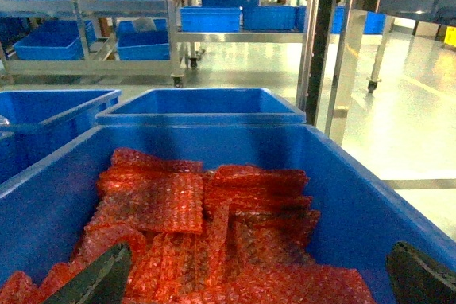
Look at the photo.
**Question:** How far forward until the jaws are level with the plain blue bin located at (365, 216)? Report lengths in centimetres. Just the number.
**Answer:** 16.1

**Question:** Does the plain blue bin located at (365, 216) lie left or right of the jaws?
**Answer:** right

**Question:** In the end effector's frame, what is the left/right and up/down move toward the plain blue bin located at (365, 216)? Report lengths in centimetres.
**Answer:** right by 11.6, down by 10.6

